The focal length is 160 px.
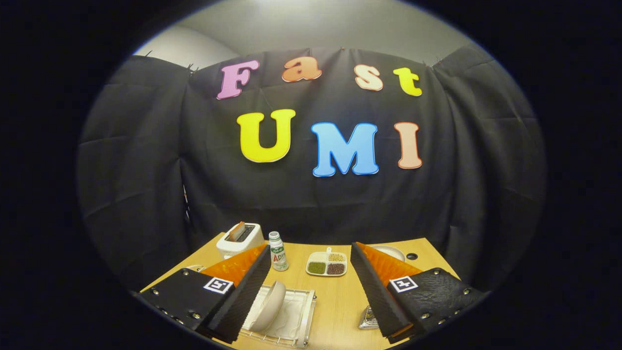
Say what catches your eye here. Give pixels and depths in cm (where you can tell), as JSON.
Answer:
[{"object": "toaster", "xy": [238, 240], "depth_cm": 47.3}, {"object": "plate", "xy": [268, 305]}]

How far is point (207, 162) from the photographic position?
747 millimetres

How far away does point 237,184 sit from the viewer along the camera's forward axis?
769 mm

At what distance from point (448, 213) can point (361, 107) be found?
88.4 centimetres

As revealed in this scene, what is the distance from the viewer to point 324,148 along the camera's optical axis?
754 mm

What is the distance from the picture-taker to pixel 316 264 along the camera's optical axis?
531mm

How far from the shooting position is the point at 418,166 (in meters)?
0.757

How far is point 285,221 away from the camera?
0.800 meters

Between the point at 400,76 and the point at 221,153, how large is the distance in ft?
3.787

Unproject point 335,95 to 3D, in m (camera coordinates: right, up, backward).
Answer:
(0.122, 0.464, -0.718)

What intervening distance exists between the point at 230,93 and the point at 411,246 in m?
1.289

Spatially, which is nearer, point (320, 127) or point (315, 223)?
point (320, 127)

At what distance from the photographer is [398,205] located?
30.99 inches

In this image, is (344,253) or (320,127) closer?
(344,253)

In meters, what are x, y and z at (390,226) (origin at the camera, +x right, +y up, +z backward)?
(0.452, -0.333, -0.802)

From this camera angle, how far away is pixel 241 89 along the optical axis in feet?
2.301

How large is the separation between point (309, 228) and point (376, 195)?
401 millimetres
